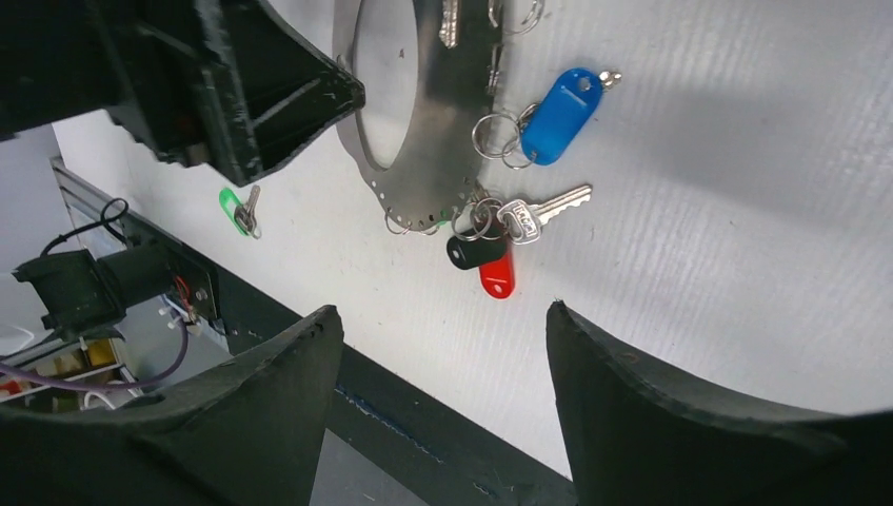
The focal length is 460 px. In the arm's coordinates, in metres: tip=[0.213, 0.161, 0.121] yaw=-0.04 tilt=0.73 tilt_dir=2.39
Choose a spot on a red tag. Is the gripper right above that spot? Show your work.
Red tag: pixel (497, 271)
Where the gripper would land: (564, 219)
Gap right in the picture ≈ -0.035 m
Gap up in the picture ≈ -0.037 m
Picture right, in the arm's axes = (cos(yaw), sin(yaw)) = (cos(-0.04), sin(-0.04)) = (0.999, -0.040)
Picture up, in the arm's axes = (-sin(yaw), cos(yaw)) = (0.040, 0.999)
Move = gap right × picture right + gap up × picture up = -0.035 × (0.999, -0.040) + (-0.037) × (0.040, 0.999) = (-0.036, -0.036) m
Goal = tip + move = (0.213, 0.161) + (-0.036, -0.036) = (0.177, 0.125) m
Length of the move = √((-0.036)² + (-0.036)²) = 0.051 m
Lined up (within 0.02 m)? 0.051 ≥ 0.02, so no
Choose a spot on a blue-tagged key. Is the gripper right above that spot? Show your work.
Blue-tagged key: pixel (572, 100)
Where the gripper would land: (564, 219)
Gap right in the picture ≈ 0.001 m
Gap up in the picture ≈ 0.058 m
Picture right, in the arm's axes = (cos(yaw), sin(yaw)) = (cos(-0.04), sin(-0.04)) = (0.999, -0.040)
Picture up, in the arm's axes = (-sin(yaw), cos(yaw)) = (0.040, 0.999)
Move = gap right × picture right + gap up × picture up = 0.001 × (0.999, -0.040) + 0.058 × (0.040, 0.999) = (0.003, 0.058) m
Goal = tip + move = (0.213, 0.161) + (0.003, 0.058) = (0.216, 0.219) m
Length of the move = √(0.003² + 0.058²) = 0.058 m
Lined up (within 0.02 m)? 0.058 ≥ 0.02, so no
